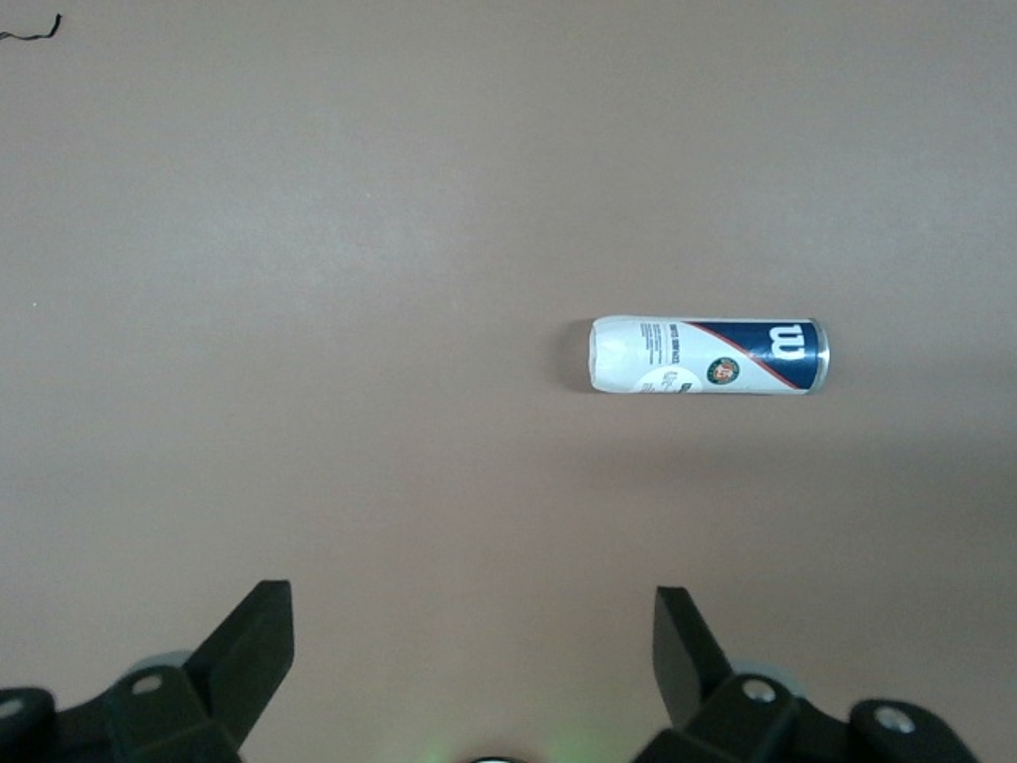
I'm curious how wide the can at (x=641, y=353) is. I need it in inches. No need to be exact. Around 3 inches
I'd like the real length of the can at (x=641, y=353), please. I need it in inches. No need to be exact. Around 9 inches
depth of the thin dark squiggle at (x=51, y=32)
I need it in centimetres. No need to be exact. Around 60 centimetres
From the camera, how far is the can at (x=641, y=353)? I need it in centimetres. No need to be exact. Around 57 centimetres
